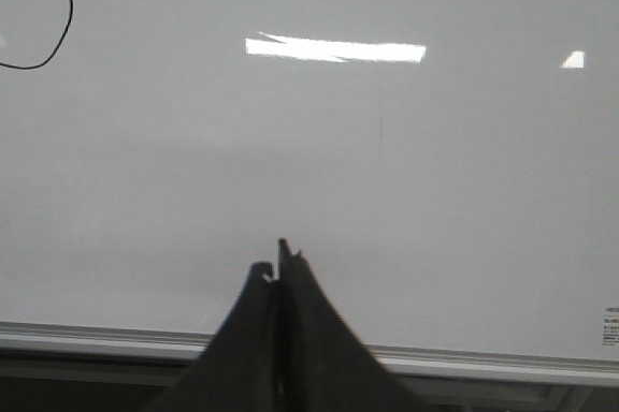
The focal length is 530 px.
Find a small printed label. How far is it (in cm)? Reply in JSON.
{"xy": [610, 321], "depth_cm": 37.3}
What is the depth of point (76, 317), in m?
0.374
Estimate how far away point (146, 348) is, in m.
0.383
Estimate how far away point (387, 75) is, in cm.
34.1
